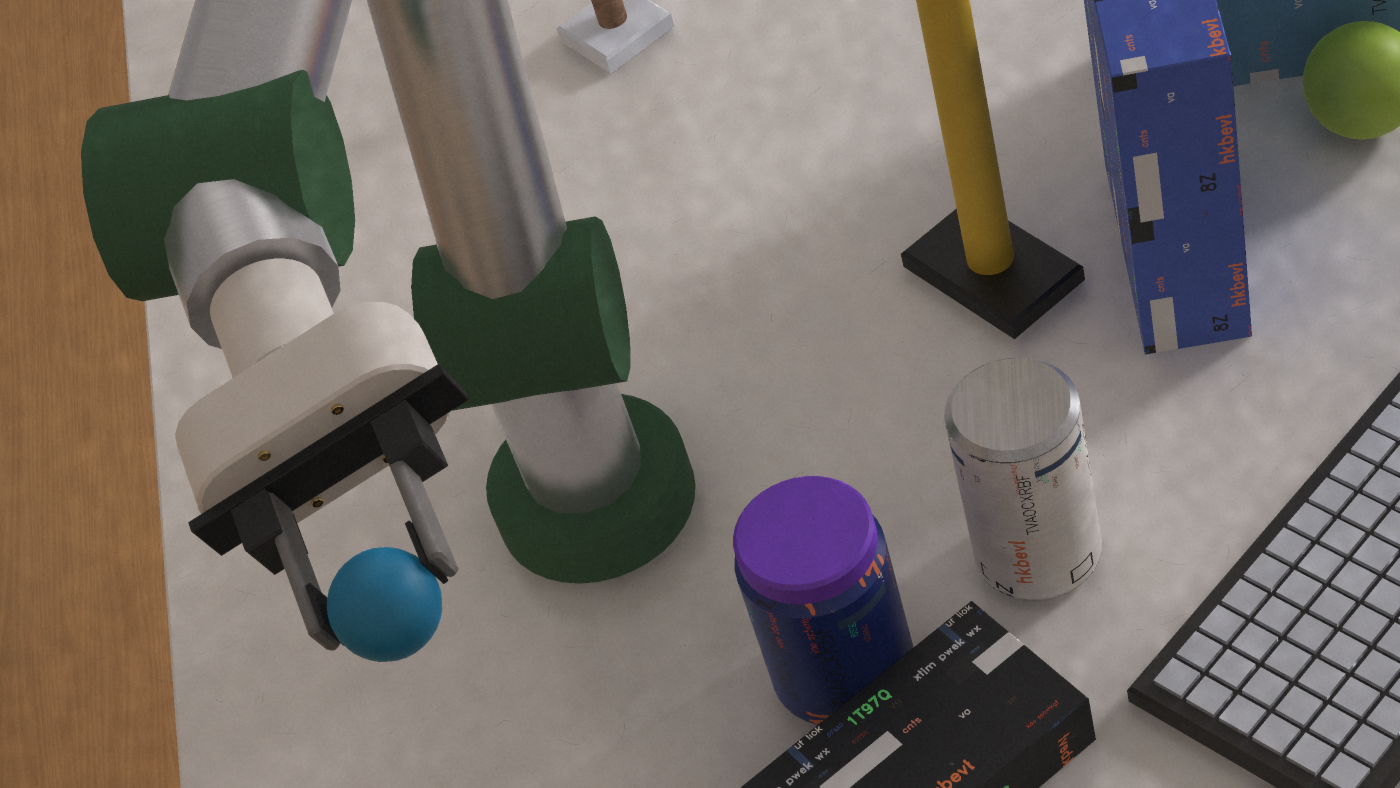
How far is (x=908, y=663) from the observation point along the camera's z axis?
1.247 m

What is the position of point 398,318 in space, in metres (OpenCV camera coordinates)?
(-0.118, -0.030, 0.997)

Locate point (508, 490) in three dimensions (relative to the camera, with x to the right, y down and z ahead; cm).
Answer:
(-10.4, 5.2, 137.9)

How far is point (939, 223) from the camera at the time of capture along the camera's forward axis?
4.818ft

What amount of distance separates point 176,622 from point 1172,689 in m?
0.553

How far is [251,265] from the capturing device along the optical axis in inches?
40.57

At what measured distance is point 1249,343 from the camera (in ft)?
4.532

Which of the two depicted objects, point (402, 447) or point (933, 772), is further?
point (933, 772)

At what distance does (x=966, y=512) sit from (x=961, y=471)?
4.0 centimetres

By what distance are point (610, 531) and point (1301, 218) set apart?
1.418 ft

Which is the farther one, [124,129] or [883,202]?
[883,202]

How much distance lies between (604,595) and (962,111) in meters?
0.321

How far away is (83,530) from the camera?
270.8 centimetres

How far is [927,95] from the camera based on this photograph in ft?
5.125

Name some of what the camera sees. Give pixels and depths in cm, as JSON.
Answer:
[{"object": "can", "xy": [1024, 477], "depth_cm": 122.1}, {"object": "box", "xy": [1173, 166], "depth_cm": 128.4}]

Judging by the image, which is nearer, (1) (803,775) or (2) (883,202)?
(1) (803,775)

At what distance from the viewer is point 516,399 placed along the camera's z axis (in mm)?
1290

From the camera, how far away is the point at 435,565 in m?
0.943
